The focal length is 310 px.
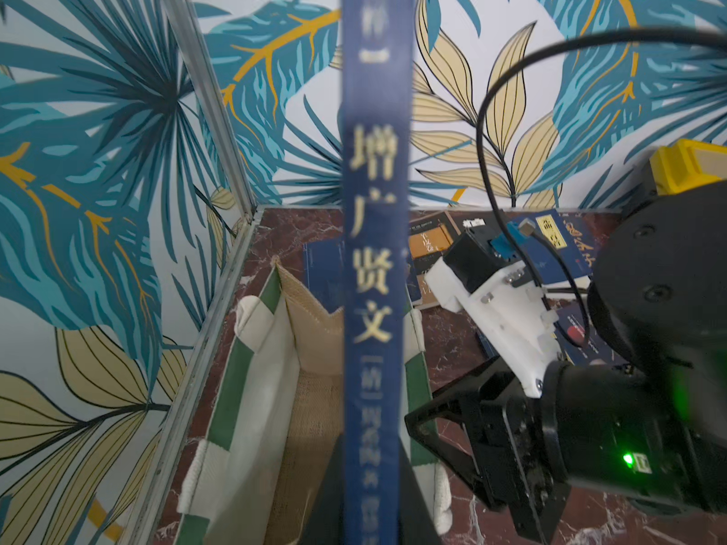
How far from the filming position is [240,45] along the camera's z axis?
0.537 m

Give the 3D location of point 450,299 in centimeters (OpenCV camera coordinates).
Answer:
(5.5, 1.7, 19.5)

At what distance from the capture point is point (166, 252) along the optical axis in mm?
486

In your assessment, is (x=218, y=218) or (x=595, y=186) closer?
(x=218, y=218)

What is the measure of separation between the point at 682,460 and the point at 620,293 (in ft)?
0.259

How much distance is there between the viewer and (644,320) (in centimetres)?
8.9

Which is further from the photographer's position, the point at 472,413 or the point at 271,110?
the point at 271,110

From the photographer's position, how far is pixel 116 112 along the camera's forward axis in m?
0.387

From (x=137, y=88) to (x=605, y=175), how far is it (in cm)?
92.7

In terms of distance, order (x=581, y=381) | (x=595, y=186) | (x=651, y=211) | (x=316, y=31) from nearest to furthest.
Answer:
(x=651, y=211)
(x=581, y=381)
(x=316, y=31)
(x=595, y=186)

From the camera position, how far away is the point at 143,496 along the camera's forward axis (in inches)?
15.96

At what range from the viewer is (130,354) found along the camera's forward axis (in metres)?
0.414

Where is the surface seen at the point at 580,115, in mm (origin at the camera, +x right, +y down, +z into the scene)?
(442, -300, 614)

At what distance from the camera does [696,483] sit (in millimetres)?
115

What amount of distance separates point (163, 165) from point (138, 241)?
0.124 m

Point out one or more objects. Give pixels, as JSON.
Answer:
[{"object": "navy book", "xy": [373, 236]}]

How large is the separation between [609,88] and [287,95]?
620 millimetres

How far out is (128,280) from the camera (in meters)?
0.410
